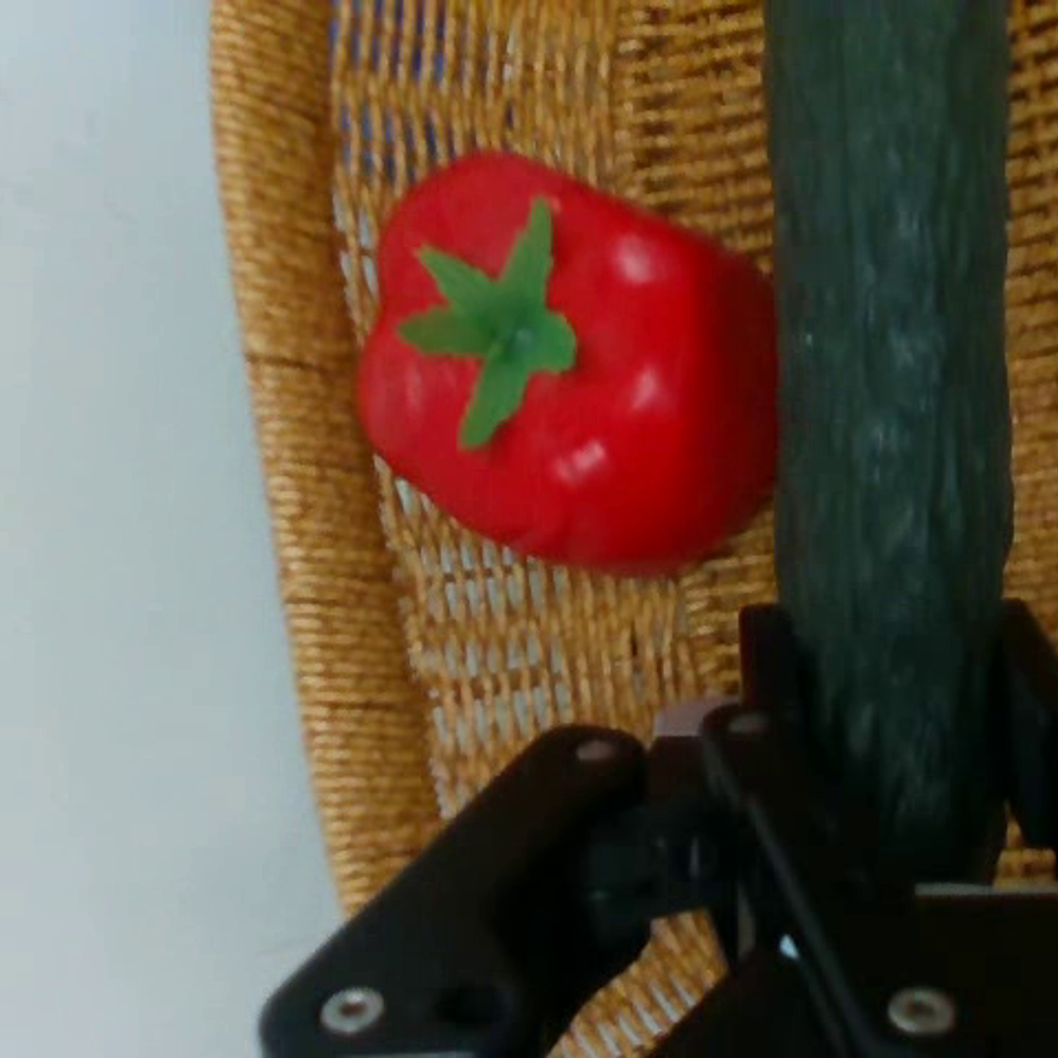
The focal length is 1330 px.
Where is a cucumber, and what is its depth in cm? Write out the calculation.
Location: (884, 89)
Opposite edges: (783, 440), (1010, 438)
Span in pixels = √((1010 - 783)² + (440 - 438)²) = 227 px
Physical span ≈ 2.9 cm
Distance = focal length · physical span / span in pixels = 1330 · 2.9 / 227 = 17.0 cm
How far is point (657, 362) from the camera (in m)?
0.22
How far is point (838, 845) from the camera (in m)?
0.12
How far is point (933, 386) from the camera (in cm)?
16.3
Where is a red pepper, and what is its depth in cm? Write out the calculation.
Location: (567, 373)
Opposite edges: (498, 541), (642, 210)
Span in pixels = √((642 - 498)² + (541 - 210)²) = 361 px
Physical span ≈ 6.3 cm
Distance = focal length · physical span / span in pixels = 1330 · 6.3 / 361 = 23.2 cm
